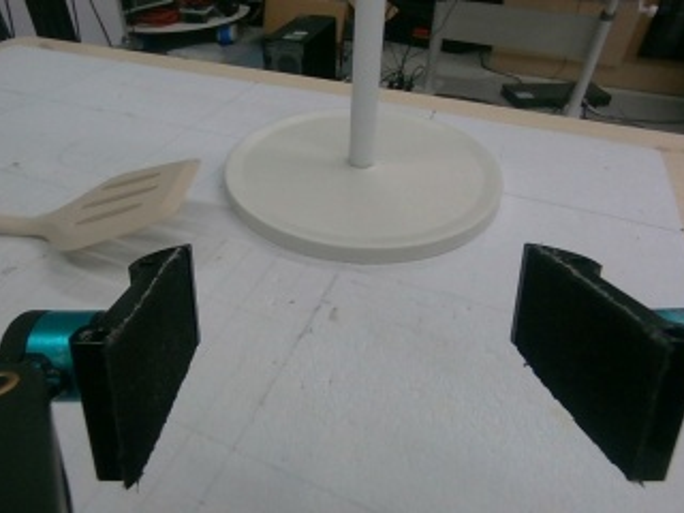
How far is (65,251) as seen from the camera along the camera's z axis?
28.2cm

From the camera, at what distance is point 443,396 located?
21.7 cm

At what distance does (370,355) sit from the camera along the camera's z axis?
0.763 ft

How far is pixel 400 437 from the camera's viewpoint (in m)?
0.20

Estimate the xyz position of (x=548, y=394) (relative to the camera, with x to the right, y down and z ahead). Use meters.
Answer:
(0.095, 0.064, 0.221)

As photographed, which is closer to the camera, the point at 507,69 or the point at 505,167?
the point at 505,167

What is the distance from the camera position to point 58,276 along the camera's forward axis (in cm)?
26.5

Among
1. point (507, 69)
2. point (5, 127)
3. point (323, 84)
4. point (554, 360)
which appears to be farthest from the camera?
point (507, 69)

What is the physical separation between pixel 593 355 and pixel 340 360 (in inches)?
6.20

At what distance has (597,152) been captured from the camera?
40.9 cm

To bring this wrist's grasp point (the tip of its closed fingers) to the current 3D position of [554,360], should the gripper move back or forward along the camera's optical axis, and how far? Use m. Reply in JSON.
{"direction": "back", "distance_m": 0.020}

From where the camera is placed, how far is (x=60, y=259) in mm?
276

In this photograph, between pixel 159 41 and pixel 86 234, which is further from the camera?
pixel 159 41

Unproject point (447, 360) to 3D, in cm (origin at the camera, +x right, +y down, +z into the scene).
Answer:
(5.2, 5.1, 23.3)

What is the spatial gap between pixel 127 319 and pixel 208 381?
0.16m

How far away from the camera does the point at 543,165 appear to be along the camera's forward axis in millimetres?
388

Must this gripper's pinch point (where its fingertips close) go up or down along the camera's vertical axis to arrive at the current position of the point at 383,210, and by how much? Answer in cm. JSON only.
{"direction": "up", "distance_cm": 3.7}

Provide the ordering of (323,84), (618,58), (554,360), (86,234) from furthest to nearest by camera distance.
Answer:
(618,58), (323,84), (86,234), (554,360)

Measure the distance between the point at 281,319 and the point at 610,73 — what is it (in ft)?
8.61

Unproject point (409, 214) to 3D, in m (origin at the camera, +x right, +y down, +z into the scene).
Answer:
(0.043, -0.027, 0.308)

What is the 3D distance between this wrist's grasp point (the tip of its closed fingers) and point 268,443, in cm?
11.4

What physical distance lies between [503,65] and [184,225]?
101.18 inches

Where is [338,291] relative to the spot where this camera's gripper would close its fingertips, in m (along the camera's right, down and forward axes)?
(-0.003, 0.014, 0.153)

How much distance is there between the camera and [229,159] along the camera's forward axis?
356mm

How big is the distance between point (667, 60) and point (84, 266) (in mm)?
2684

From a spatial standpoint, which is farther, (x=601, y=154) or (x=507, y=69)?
(x=507, y=69)

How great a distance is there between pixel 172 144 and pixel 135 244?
0.14 m
